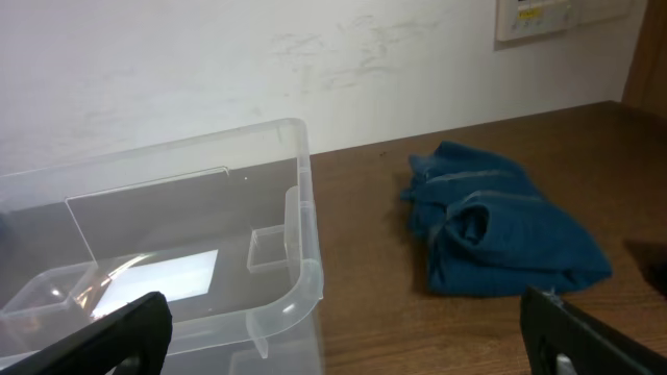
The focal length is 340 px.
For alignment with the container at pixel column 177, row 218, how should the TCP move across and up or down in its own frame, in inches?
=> Left 7.5 in and down 5.5 in.
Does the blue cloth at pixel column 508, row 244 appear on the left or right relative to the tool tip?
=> Right.
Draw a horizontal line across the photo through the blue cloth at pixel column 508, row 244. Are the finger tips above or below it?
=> Below.
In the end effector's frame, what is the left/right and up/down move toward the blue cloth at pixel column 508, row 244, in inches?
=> Right 5.5 in and down 3.2 in.
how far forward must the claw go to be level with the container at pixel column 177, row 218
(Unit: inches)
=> 11.4 in.
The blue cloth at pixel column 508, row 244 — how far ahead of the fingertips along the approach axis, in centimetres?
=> 15.2 cm.
